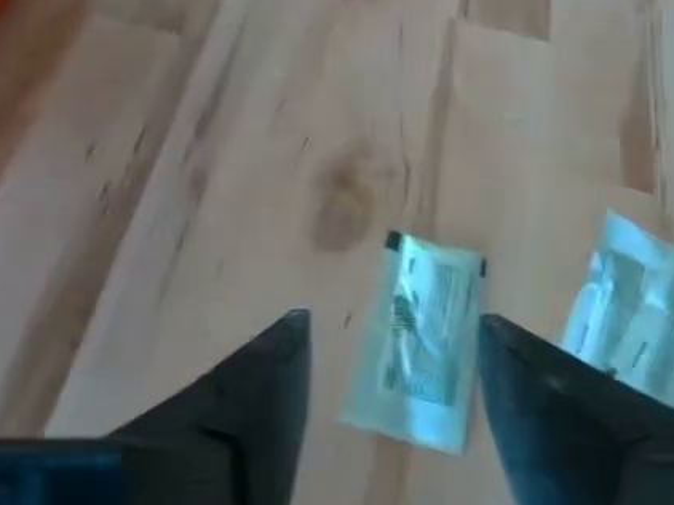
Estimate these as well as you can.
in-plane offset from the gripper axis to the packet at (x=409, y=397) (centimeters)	right: 1, then down: 4
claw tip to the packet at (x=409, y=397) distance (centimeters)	5
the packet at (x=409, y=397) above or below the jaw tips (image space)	below
